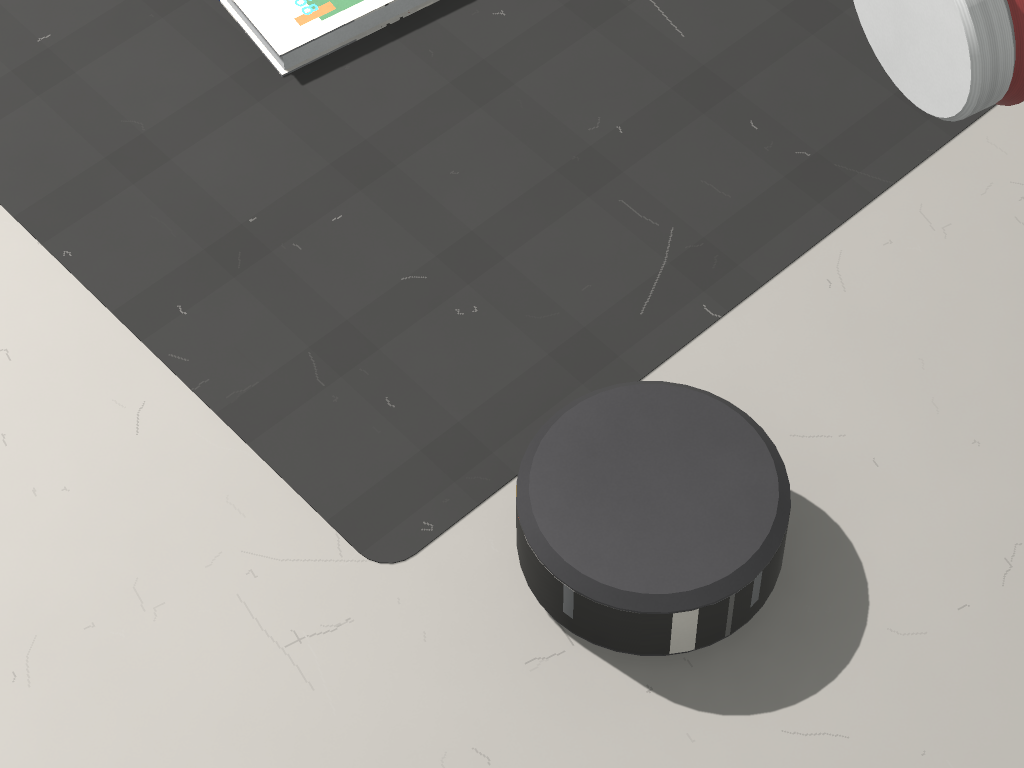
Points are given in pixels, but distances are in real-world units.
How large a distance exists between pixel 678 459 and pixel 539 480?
4.4 centimetres

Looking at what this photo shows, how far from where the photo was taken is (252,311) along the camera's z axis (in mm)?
831

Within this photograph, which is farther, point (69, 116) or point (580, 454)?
point (69, 116)

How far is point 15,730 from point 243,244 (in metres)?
0.197

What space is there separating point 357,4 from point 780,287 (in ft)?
0.638

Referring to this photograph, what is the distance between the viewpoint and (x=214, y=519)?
783 millimetres

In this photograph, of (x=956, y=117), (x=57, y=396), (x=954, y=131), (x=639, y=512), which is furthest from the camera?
(x=954, y=131)

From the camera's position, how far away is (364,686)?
2.454 ft

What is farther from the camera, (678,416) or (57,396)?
(57,396)

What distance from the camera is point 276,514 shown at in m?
0.784

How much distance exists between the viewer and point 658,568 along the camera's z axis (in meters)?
0.730

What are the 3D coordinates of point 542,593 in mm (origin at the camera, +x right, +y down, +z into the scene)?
(9, 65, 752)

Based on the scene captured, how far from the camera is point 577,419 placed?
2.500 feet

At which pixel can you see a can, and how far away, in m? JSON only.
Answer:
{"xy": [651, 517], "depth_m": 0.741}

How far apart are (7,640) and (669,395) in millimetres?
221

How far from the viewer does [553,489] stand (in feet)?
2.451

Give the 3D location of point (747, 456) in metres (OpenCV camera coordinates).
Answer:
(0.073, 0.023, 0.753)

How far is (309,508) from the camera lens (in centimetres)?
78.5
